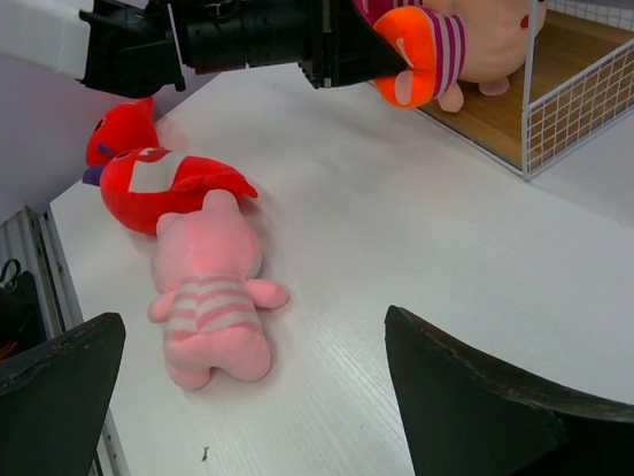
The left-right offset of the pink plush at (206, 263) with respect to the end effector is 5.2 cm to the left.
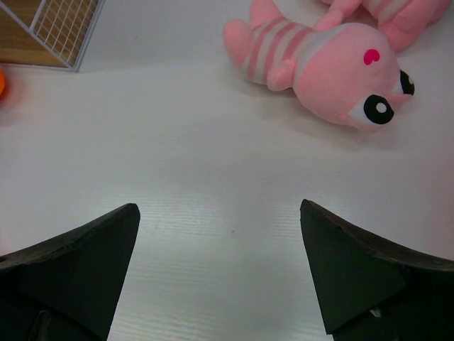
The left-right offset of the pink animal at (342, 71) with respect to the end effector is 10.7 cm to the right.
